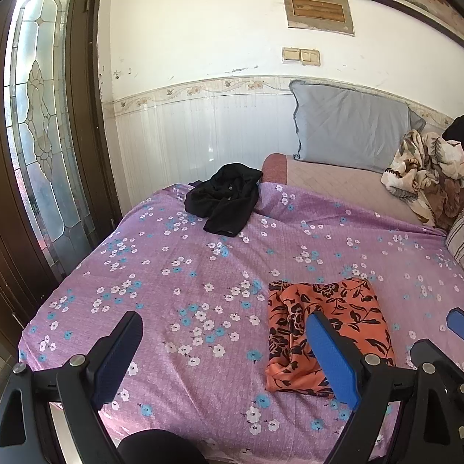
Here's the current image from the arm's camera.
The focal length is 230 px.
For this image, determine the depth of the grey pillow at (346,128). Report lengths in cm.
It's about 73.0 cm away.
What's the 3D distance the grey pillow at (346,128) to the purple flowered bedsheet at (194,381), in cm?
About 100.5 cm apart.
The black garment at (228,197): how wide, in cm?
22.3 cm wide.
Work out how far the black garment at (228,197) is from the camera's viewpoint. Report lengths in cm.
Somewhere near 82.4 cm.
